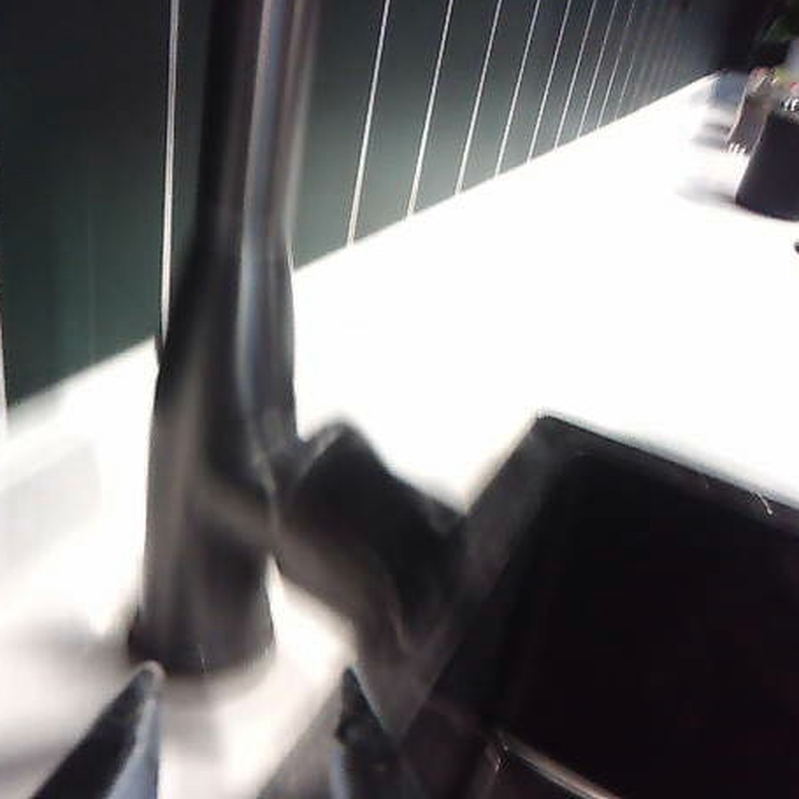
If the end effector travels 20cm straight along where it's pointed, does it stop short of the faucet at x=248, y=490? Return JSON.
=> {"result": false}
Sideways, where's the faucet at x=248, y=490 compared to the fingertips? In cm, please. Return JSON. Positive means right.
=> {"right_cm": -1.3}
